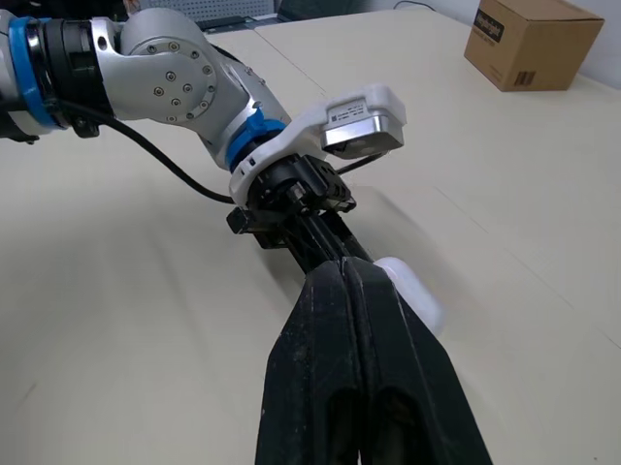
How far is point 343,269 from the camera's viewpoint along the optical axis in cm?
8.5

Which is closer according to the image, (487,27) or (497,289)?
(497,289)

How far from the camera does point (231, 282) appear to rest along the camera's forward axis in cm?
28.4

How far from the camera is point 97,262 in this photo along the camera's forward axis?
0.294m

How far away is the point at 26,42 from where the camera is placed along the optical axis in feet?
0.669

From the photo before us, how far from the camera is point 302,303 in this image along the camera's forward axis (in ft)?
0.252

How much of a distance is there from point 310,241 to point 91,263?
0.185 meters

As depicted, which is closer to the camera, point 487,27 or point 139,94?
point 139,94

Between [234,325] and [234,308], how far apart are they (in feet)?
0.043

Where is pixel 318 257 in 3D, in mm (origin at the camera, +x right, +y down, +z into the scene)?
(3, 14, 223)

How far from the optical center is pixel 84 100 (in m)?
0.220

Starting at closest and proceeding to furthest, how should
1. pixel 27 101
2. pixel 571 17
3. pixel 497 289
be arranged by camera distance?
pixel 27 101 < pixel 497 289 < pixel 571 17

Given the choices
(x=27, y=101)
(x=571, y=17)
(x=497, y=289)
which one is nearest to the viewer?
(x=27, y=101)

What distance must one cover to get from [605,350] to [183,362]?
0.928ft

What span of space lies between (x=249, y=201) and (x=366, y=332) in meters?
0.192

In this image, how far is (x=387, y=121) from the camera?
20.9cm

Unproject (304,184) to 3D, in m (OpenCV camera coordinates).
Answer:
(-0.005, -0.029, 0.229)

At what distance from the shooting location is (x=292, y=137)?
9.00 inches

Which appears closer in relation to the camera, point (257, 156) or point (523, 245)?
point (257, 156)

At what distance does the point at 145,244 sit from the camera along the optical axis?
1.012 feet

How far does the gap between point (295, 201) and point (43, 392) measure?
18.7cm

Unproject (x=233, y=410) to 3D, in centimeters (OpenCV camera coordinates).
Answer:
(-4.6, 10.3, 21.9)

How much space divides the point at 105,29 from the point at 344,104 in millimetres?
142
